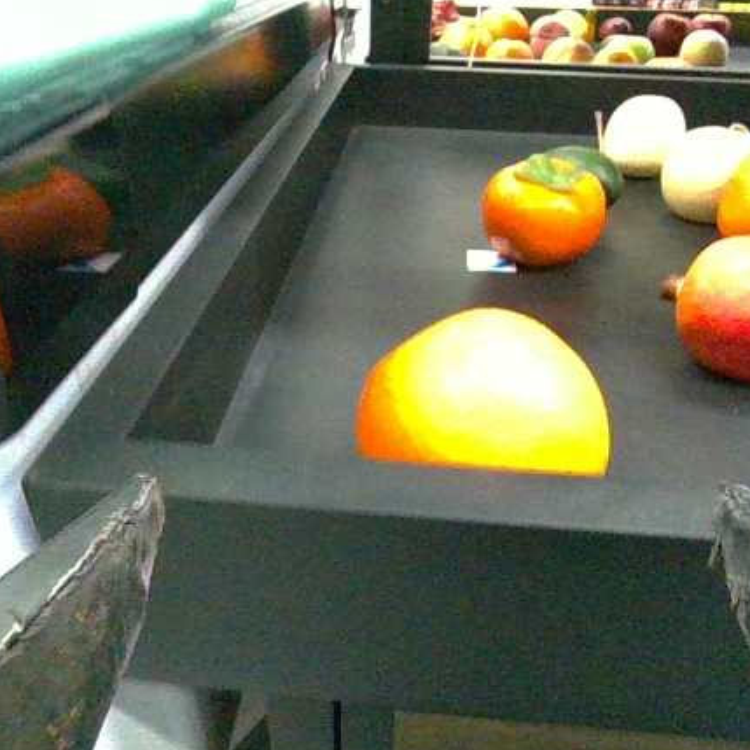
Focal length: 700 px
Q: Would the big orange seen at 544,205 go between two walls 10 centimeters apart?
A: yes
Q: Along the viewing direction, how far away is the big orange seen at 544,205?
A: approx. 47.4 centimeters
